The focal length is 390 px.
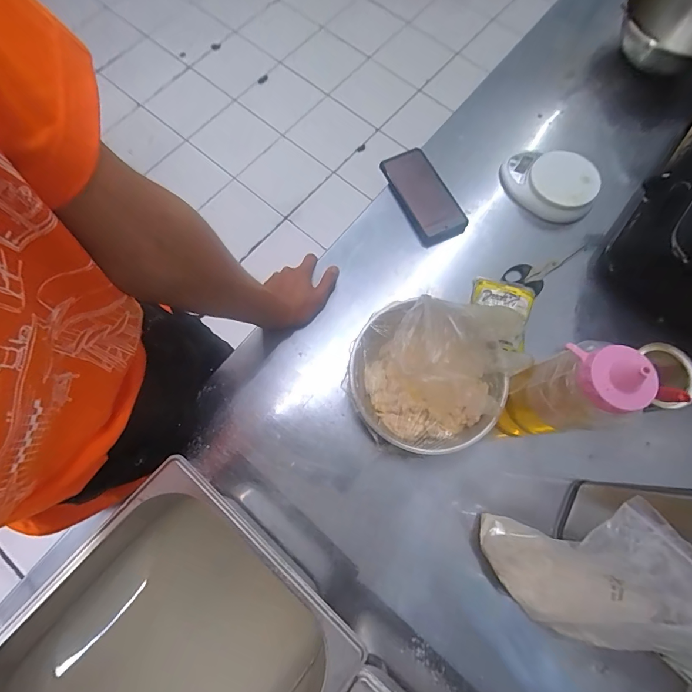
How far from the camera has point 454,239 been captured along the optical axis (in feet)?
2.024

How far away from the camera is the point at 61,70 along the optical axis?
224 millimetres

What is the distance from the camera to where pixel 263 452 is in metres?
0.537

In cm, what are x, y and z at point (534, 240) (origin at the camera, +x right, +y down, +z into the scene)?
(30.0, -16.8, 61.7)

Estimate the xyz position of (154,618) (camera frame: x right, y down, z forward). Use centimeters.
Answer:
(-20.9, 29.8, 42.2)

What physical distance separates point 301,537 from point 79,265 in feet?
1.589

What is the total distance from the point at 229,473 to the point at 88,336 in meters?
0.277

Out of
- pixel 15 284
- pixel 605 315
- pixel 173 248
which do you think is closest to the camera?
pixel 15 284

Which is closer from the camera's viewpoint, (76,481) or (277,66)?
(76,481)

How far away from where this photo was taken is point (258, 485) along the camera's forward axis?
52.5cm

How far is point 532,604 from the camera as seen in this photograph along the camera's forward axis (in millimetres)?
421

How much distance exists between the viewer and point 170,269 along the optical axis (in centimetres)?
32.1

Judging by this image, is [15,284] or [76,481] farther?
[76,481]

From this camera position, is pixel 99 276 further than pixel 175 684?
No

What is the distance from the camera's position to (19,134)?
20.2cm

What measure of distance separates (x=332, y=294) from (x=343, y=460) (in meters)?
0.244

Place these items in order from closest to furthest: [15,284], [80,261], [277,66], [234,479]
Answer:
[15,284] → [80,261] → [234,479] → [277,66]

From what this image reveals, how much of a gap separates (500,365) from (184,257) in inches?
14.44

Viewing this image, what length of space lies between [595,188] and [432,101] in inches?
54.98

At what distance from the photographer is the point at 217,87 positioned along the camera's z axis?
1746 millimetres

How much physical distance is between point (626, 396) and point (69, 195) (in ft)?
1.445

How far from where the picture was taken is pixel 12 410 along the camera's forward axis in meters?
0.246

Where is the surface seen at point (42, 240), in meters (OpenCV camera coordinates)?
(-0.191, -0.066, 0.243)
